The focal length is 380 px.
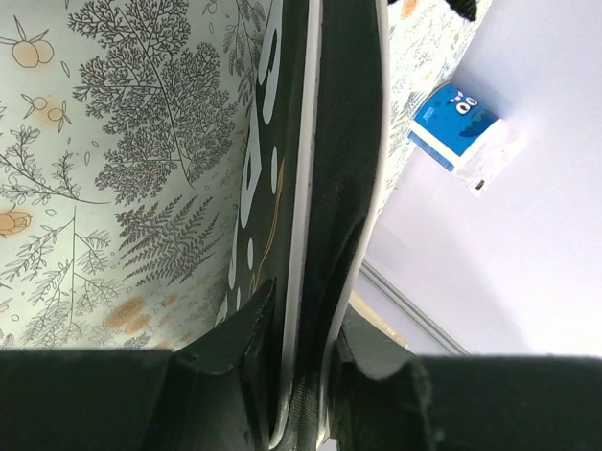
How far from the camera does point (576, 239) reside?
626mm

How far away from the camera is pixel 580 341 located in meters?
0.742

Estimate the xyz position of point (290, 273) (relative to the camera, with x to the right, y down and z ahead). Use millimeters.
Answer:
(-3, 12, 96)

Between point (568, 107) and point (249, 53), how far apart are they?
0.502 meters

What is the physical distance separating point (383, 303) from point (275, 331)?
1.094m

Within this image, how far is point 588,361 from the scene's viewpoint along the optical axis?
3.3 cm

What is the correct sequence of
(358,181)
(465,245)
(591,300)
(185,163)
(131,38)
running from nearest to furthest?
(358,181)
(131,38)
(185,163)
(591,300)
(465,245)

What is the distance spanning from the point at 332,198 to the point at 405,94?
464mm

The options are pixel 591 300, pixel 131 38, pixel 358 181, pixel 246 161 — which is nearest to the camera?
pixel 358 181

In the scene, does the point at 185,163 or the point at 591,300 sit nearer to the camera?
the point at 185,163

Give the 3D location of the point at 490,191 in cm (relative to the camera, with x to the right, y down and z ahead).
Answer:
(35.4, -6.5, 69.5)

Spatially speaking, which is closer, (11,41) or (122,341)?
(11,41)

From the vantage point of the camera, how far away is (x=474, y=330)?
38.29 inches

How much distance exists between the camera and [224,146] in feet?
0.950

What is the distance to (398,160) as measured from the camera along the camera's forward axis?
72.3 centimetres

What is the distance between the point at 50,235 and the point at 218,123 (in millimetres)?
128

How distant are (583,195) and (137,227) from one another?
2.100 ft

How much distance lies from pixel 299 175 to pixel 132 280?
275mm

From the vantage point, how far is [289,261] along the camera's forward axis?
0.096 meters

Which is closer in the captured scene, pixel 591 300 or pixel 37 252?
pixel 37 252

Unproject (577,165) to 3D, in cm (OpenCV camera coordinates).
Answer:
(41.8, -9.1, 55.8)

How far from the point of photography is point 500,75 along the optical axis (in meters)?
0.565

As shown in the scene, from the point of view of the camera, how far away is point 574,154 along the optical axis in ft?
1.813
